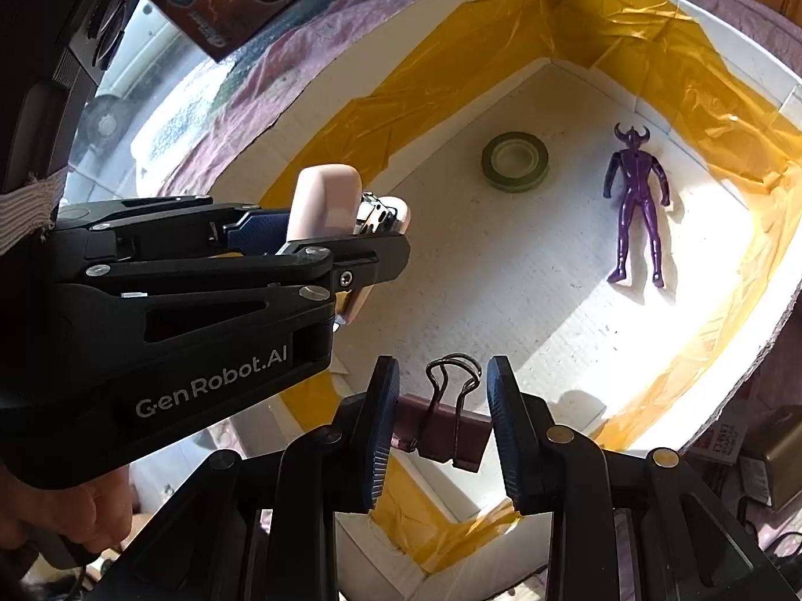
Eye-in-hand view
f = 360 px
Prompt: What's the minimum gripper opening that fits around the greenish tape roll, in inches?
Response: 1.9 inches

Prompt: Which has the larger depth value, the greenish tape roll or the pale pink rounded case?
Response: the greenish tape roll

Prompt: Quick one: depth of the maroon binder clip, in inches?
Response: 4.3 inches

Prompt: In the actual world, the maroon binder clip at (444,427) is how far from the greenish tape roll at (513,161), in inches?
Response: 7.7 inches

